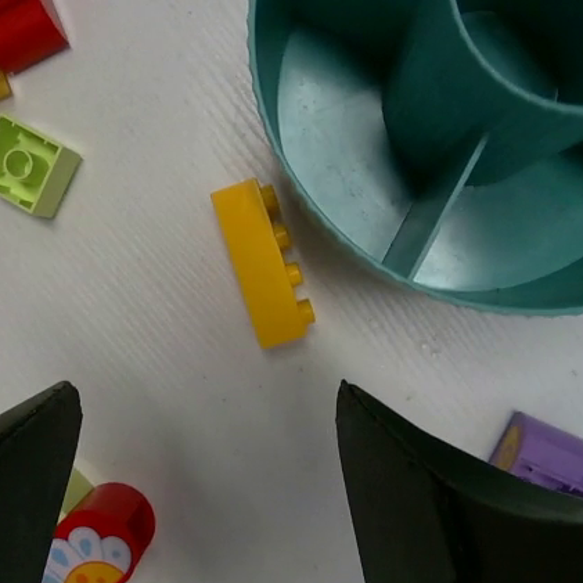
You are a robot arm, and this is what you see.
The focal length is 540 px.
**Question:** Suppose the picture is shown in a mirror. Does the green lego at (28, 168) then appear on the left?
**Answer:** no

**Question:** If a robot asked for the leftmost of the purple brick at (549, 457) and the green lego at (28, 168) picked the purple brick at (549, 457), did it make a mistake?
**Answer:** yes

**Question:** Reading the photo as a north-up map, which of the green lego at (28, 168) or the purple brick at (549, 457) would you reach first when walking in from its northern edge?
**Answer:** the green lego

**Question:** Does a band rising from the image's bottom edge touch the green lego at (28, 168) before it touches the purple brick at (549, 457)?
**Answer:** no

